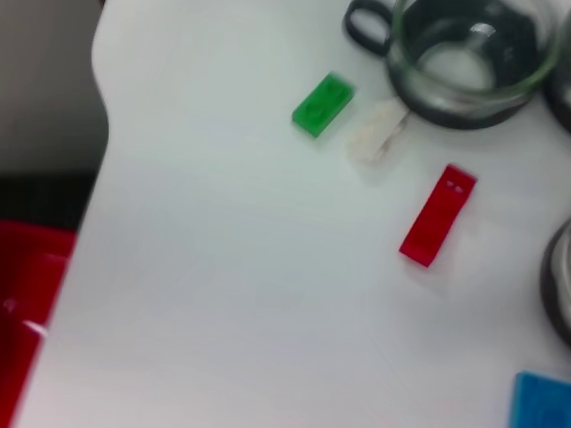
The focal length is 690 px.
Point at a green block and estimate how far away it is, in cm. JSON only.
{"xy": [333, 93], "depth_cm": 35.6}
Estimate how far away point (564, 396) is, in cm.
29.5
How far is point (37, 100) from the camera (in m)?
0.897
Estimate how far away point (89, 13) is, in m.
0.740
